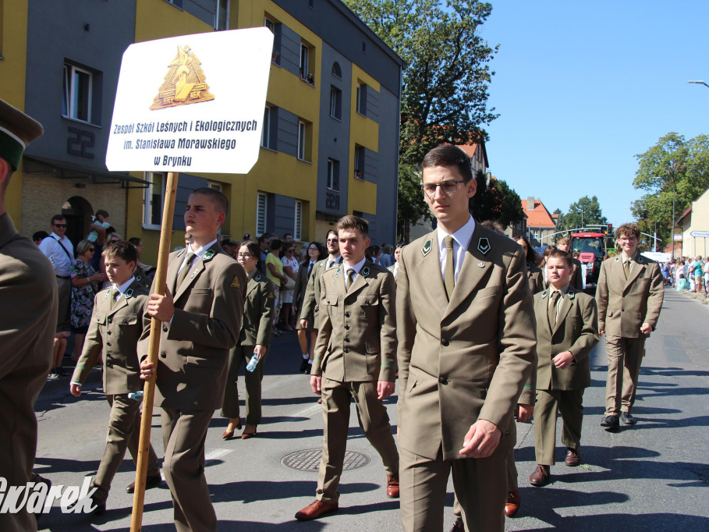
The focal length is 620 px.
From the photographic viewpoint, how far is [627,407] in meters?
7.00

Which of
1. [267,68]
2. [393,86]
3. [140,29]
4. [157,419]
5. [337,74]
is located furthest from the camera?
[393,86]

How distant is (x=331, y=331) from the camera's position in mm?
4862

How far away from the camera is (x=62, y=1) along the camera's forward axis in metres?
12.3

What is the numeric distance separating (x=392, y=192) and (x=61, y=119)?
20.4m

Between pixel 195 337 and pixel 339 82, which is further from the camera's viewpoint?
pixel 339 82

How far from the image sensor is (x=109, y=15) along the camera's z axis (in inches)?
529

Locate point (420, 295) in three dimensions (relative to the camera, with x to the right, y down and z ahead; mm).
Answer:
(313, 139, 2959)

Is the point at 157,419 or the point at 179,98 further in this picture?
the point at 157,419

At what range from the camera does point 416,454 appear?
2802mm

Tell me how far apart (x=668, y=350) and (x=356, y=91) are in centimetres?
1865

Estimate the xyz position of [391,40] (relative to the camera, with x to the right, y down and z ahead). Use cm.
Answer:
(218, -1341, 3689)

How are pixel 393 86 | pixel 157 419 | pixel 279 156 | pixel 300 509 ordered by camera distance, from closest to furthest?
pixel 300 509
pixel 157 419
pixel 279 156
pixel 393 86

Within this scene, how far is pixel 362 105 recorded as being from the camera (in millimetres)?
28063

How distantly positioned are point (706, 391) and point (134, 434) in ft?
25.2

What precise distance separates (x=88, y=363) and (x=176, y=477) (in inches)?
70.2

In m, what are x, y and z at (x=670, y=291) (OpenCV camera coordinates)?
(20.56, 1.65, 39.96)

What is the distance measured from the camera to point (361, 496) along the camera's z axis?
15.3ft

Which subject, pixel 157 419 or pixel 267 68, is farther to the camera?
pixel 157 419

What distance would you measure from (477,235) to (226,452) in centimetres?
380

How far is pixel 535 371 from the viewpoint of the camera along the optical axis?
2898 mm

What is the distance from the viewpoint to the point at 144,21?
14.5 m

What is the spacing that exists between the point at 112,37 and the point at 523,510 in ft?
42.6
